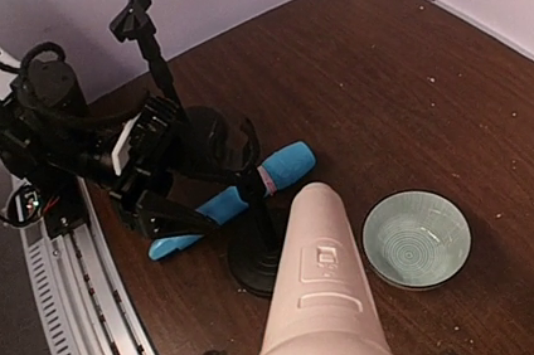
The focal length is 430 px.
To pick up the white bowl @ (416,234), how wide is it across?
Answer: 10.9cm.
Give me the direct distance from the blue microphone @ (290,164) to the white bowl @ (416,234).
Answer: 17.2cm.
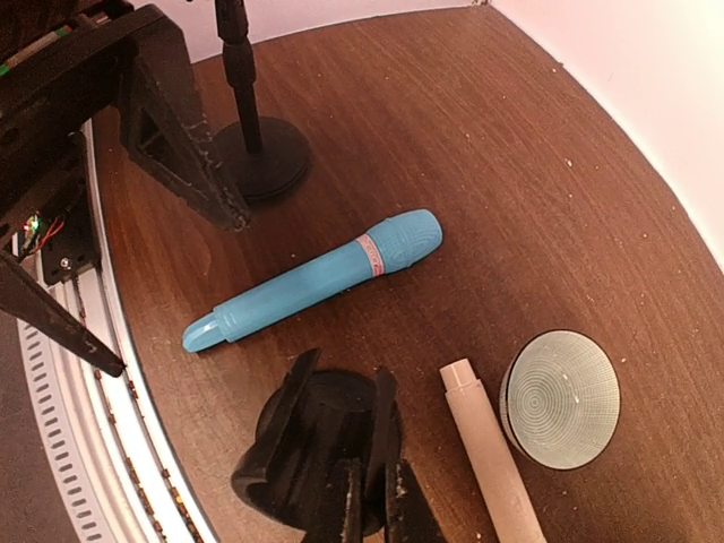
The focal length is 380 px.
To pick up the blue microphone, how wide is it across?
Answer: 3.3cm.
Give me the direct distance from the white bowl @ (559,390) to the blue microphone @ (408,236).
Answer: 18.6cm.
